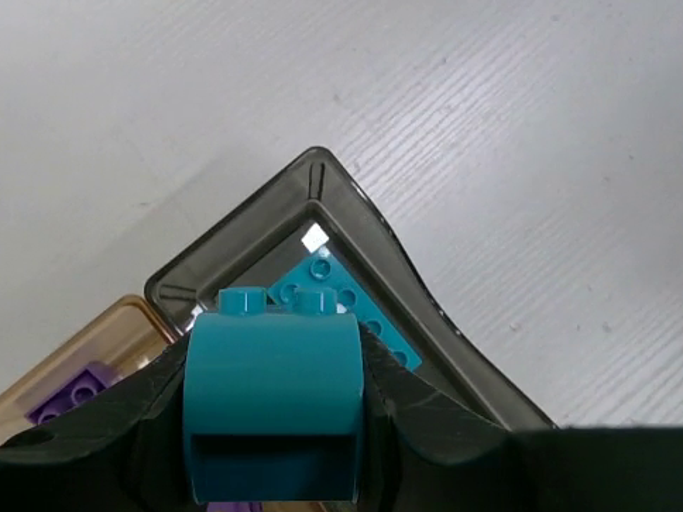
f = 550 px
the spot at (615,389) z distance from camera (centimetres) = 25
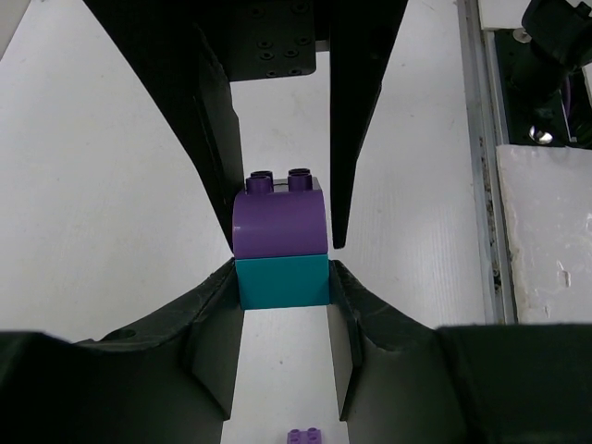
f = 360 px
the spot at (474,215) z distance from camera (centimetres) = 43
